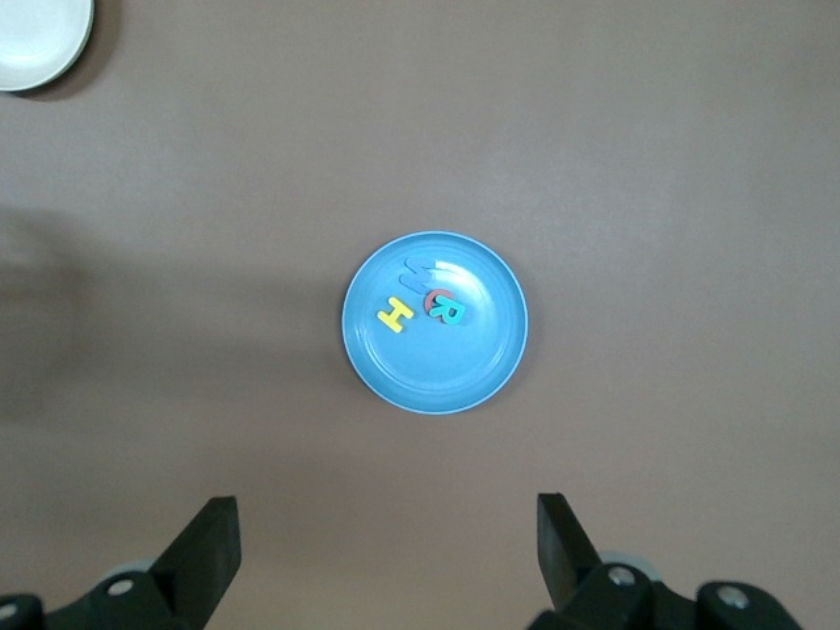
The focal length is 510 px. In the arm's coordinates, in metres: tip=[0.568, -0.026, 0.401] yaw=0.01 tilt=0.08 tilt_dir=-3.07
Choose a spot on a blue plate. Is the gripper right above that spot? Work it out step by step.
Blue plate: pixel (436, 311)
Where the gripper would land: (439, 327)
Offset right in the image ≈ -0.003 m
Offset up in the image ≈ 0.018 m
Image right, in the arm's axes = (cos(yaw), sin(yaw)) = (cos(0.01), sin(0.01)) = (1.000, 0.010)
Image up, in the arm's axes = (-sin(yaw), cos(yaw)) = (-0.010, 1.000)
Move = offset right × image right + offset up × image up = -0.003 × (1.000, 0.010) + 0.018 × (-0.010, 1.000) = (-0.003, 0.018) m
Target = tip + move = (0.568, -0.026) + (-0.003, 0.018) = (0.565, -0.008) m
Length of the move = √((-0.003)² + 0.018²) = 0.018 m
Lined up (within 0.02 m)? 0.018 < 0.02, so yes
